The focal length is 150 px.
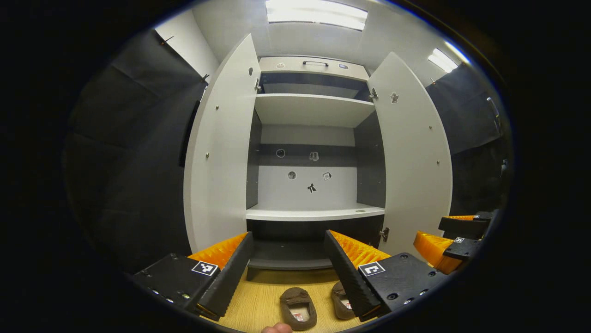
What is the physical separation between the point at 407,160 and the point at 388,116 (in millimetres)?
227

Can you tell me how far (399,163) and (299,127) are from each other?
558 mm

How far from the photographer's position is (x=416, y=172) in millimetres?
323

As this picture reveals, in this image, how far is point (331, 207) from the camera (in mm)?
749

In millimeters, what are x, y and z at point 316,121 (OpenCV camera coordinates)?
(115, -287, 753)

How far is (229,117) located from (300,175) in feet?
1.717

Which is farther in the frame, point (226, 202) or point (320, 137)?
point (320, 137)

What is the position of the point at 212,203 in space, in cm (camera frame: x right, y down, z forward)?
(-15.3, 7.4, 23.9)

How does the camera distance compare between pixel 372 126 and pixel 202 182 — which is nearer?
pixel 202 182

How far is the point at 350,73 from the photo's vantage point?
60.7cm

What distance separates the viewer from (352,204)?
752mm

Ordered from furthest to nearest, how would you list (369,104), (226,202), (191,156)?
(369,104) > (226,202) > (191,156)

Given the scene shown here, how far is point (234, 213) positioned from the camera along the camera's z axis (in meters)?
0.351

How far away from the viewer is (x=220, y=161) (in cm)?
27.9

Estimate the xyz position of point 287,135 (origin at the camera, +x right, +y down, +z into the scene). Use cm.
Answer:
(-3.9, -20.2, 78.4)

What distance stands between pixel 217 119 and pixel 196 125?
0.230 ft

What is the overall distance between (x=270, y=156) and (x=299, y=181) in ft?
0.715

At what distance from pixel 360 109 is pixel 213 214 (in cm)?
71.4

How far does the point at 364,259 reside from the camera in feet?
0.268

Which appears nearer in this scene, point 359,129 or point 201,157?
point 201,157

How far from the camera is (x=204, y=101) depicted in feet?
0.643

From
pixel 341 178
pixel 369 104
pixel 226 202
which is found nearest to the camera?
pixel 226 202

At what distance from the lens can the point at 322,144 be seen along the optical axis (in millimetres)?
788
